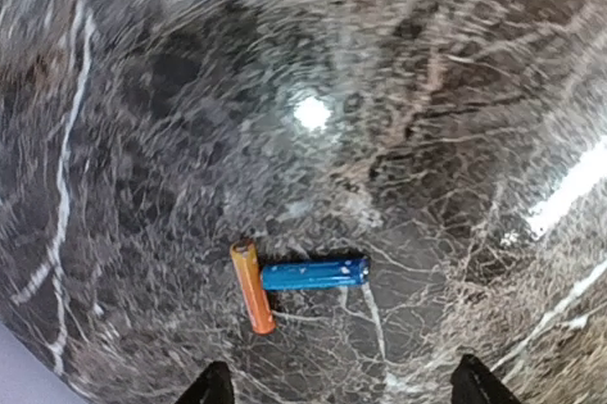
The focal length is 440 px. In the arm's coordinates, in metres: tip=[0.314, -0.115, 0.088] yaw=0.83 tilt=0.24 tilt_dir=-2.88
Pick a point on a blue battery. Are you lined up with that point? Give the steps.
Blue battery: pixel (335, 273)
Where the gripper would land: (384, 234)
Gap right in the image ≈ -0.018 m
Gap up in the image ≈ -0.015 m
Image right, in the arm's axes = (cos(yaw), sin(yaw)) = (cos(0.83), sin(0.83)) = (0.675, 0.738)
Image up, in the arm's axes = (-sin(yaw), cos(yaw)) = (-0.738, 0.675)
Move = gap right × image right + gap up × image up = -0.018 × (0.675, 0.738) + (-0.015) × (-0.738, 0.675) = (-0.001, -0.023) m
New position = tip + move = (0.314, -0.115) + (-0.001, -0.023) = (0.313, -0.138) m
Length of the move = √((-0.001)² + (-0.023)²) = 0.023 m
Lined up (within 0.02 m)? 0.023 ≥ 0.02, so no
